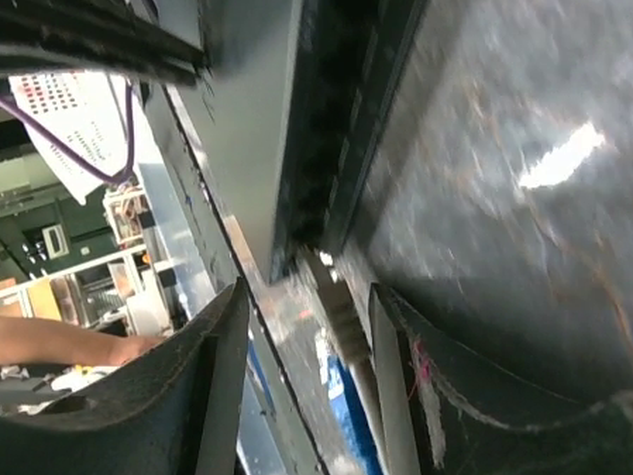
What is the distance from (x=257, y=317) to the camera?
347 millimetres

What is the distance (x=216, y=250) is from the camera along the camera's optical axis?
0.398 metres

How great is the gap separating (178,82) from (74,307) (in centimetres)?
381.1

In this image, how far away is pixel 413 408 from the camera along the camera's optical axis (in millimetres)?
94

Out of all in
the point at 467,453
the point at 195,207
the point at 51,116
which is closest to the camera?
the point at 467,453

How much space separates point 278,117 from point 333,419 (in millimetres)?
180

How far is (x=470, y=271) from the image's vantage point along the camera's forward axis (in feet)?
0.358

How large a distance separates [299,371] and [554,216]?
0.220 m

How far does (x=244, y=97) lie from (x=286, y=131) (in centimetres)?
2.4

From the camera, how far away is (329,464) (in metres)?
0.294

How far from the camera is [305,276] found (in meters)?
0.156

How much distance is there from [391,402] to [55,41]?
0.109 meters

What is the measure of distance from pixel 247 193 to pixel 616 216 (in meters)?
0.097

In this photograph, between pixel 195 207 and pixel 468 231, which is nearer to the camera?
pixel 468 231

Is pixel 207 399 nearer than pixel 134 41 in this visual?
Yes

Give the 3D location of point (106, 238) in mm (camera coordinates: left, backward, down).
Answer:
(1712, -4492, 10)

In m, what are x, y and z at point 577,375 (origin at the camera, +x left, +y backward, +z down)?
(-0.043, -0.090, 0.023)

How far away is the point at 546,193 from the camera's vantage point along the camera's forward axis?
0.083 metres

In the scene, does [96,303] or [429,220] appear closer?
[429,220]

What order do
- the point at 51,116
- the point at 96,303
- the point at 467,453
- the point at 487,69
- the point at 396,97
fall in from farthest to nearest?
the point at 96,303
the point at 51,116
the point at 396,97
the point at 487,69
the point at 467,453

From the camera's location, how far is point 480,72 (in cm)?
8.7

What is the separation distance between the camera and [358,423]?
17.9cm

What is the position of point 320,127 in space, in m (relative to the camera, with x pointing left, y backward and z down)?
(-0.001, -0.109, -0.022)
